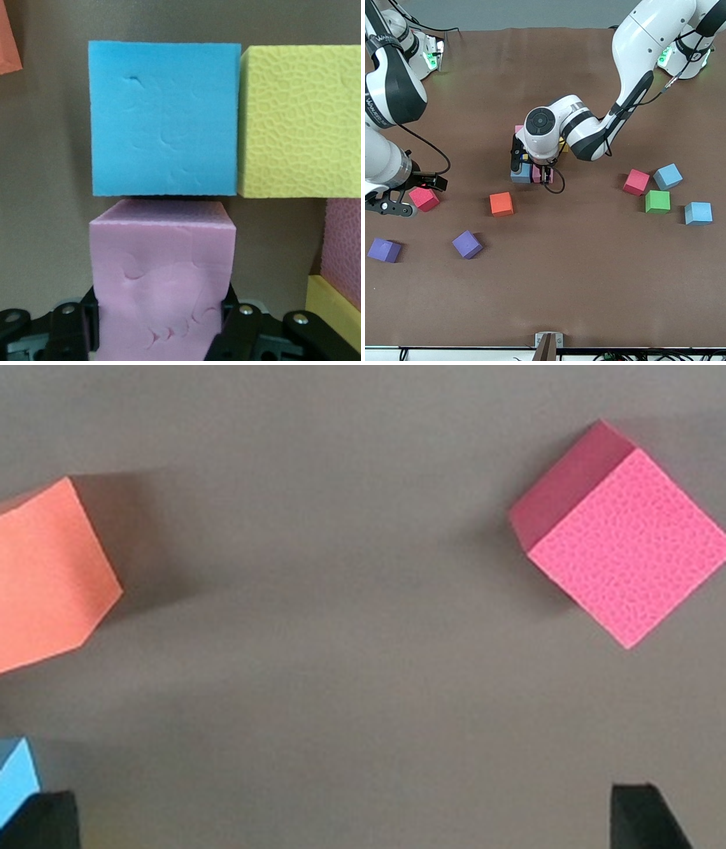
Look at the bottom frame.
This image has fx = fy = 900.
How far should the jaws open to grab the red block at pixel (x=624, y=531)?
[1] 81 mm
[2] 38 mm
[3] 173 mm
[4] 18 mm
1
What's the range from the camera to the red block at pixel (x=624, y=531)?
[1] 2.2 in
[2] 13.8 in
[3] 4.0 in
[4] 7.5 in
2
